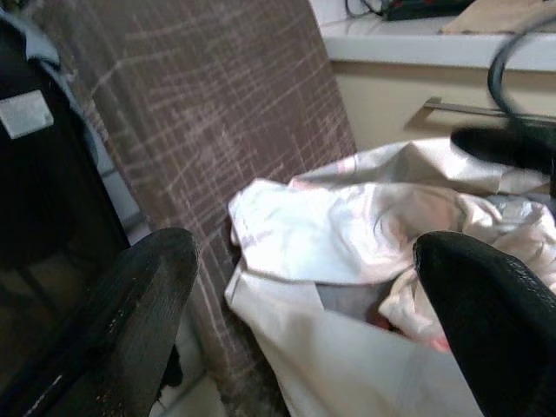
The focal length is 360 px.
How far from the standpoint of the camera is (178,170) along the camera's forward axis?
0.352 metres

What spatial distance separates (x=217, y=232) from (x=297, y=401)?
0.613 feet

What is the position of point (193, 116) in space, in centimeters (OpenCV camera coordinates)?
(-9.3, -9.8, 37.0)

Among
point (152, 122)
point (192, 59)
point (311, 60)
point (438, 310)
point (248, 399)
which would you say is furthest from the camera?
point (311, 60)

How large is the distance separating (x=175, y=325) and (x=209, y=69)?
35.8cm

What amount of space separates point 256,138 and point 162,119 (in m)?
0.131

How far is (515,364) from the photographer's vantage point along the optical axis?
0.062 m

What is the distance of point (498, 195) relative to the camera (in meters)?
0.393

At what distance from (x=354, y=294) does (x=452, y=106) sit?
30.9cm

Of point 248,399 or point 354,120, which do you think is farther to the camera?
point 354,120

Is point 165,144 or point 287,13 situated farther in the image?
point 287,13

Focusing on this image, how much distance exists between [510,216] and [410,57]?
0.264 metres

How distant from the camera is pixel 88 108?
322 millimetres

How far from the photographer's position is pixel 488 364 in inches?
2.74

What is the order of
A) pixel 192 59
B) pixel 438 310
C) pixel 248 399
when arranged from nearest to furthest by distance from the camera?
pixel 438 310 → pixel 192 59 → pixel 248 399

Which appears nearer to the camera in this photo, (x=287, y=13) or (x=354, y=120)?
(x=287, y=13)

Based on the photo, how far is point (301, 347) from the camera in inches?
10.09

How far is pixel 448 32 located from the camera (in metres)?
0.472

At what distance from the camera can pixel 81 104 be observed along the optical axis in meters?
0.325

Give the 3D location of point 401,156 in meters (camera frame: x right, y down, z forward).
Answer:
(0.140, -0.062, 0.406)

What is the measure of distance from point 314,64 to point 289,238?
0.959ft

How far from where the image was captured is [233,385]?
0.437 metres

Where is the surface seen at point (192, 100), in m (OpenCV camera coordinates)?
(-0.094, -0.116, 0.370)
